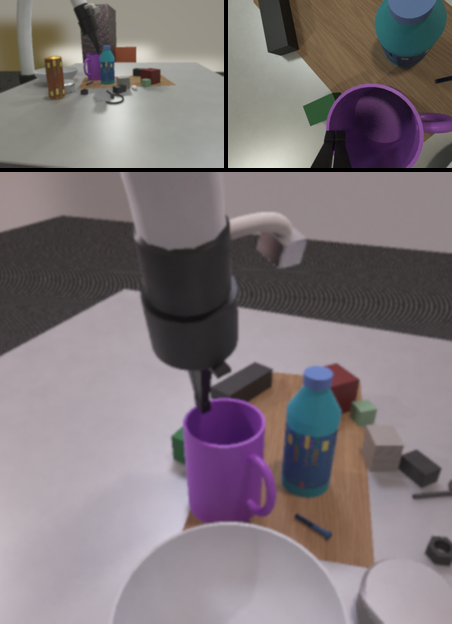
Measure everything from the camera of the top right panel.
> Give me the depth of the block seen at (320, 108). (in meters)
Approx. 0.261 m.
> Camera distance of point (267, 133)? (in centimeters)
Approx. 33.3 cm.
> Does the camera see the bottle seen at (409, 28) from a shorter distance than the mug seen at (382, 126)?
Yep.
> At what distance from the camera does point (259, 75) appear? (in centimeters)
Approx. 34.1 cm.
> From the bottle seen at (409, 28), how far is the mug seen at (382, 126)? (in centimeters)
Approx. 16.5 cm.
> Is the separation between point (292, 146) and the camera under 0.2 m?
Nope.
